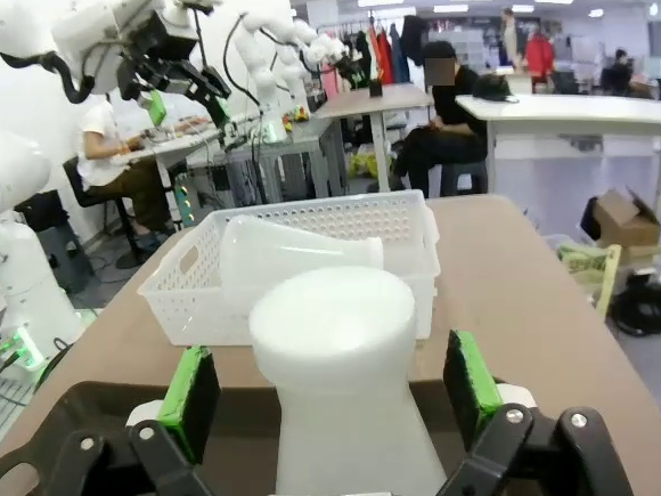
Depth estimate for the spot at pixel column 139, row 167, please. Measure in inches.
91.5
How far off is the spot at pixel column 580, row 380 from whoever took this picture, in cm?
28.1
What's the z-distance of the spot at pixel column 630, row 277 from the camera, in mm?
1597
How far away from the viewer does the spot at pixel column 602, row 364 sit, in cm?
29.0
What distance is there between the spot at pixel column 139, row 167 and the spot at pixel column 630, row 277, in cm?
277.0
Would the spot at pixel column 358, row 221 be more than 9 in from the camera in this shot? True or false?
True
